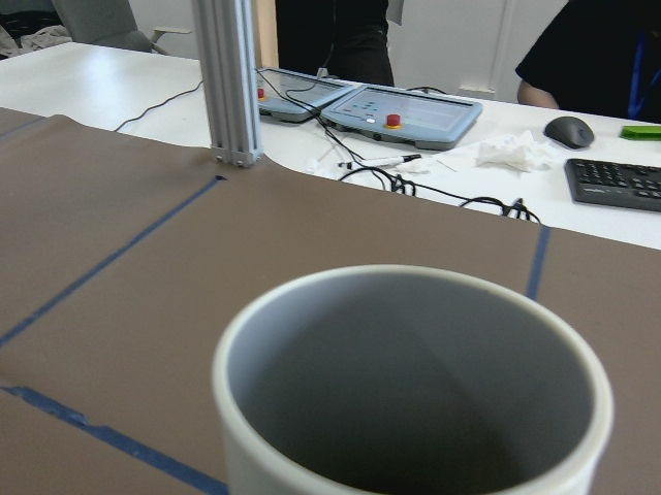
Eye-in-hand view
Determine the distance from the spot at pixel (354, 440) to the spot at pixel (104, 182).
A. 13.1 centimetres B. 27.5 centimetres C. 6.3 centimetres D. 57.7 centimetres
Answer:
D.
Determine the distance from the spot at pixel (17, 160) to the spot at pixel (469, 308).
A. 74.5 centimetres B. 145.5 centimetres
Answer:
A.
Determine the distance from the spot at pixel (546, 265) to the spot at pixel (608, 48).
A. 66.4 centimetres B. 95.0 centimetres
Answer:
B.
